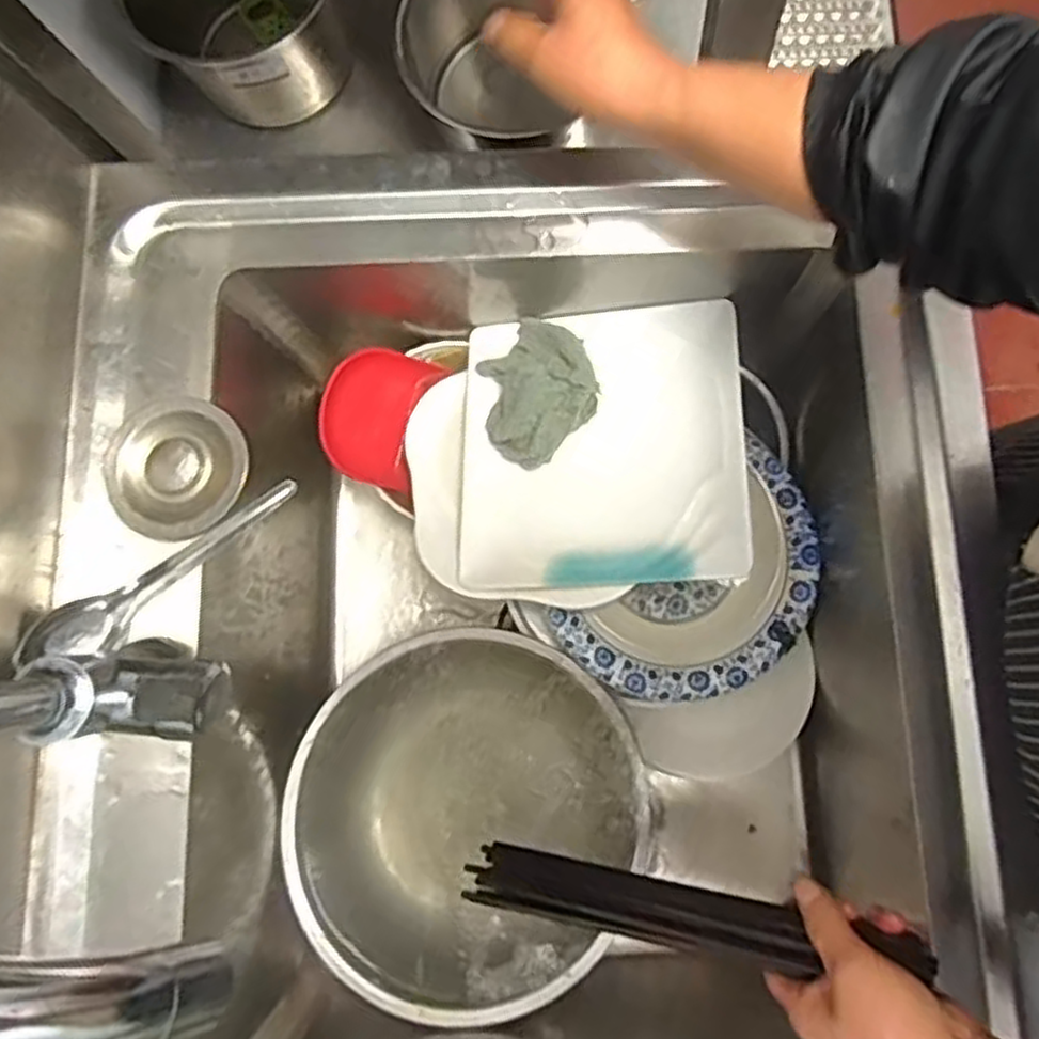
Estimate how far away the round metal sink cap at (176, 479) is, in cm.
48.8
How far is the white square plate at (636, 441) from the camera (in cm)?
62.0
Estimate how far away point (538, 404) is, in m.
0.61
